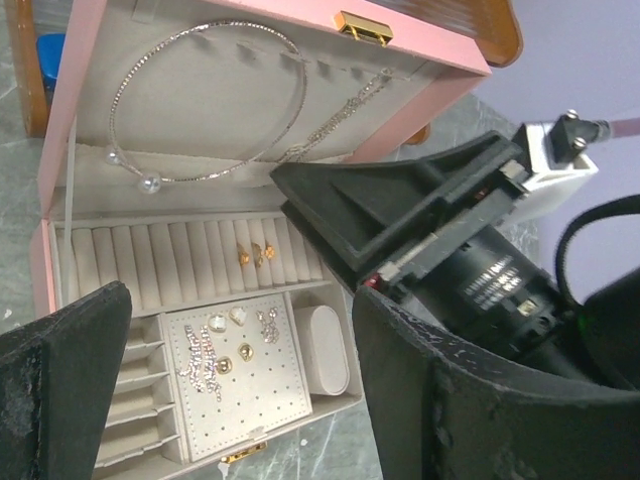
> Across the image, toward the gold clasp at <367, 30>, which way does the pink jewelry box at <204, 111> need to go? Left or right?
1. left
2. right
2
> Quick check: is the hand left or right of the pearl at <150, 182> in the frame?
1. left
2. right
2
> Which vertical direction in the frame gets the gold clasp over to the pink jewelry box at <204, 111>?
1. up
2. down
2
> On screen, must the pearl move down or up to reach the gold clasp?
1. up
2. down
1
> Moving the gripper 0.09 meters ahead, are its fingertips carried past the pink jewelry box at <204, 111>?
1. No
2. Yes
1
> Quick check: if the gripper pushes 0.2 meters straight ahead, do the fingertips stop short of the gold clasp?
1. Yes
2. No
2
